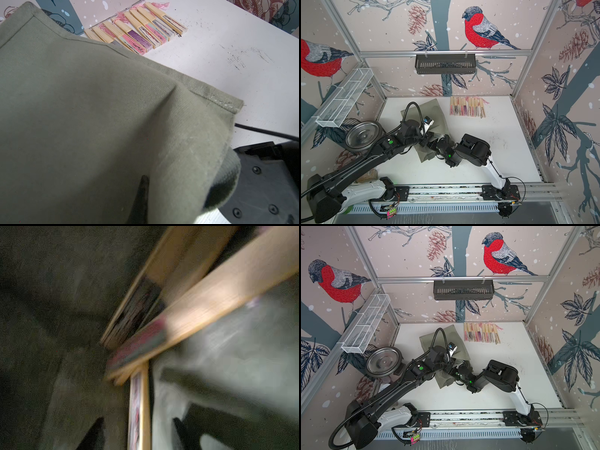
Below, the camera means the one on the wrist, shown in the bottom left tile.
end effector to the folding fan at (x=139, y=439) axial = 2 cm
